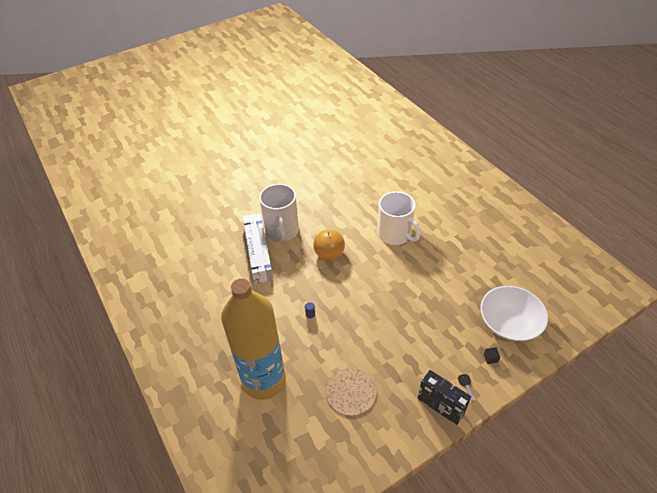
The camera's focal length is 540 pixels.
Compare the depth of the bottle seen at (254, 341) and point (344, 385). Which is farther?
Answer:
point (344, 385)
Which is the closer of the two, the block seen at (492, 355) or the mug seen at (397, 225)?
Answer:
block
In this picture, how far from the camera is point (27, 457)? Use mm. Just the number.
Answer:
1890
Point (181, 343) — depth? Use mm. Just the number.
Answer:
1149
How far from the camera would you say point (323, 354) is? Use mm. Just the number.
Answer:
1121
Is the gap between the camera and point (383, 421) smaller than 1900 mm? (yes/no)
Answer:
yes
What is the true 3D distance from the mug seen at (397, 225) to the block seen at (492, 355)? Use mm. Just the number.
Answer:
360
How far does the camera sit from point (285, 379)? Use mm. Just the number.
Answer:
1082
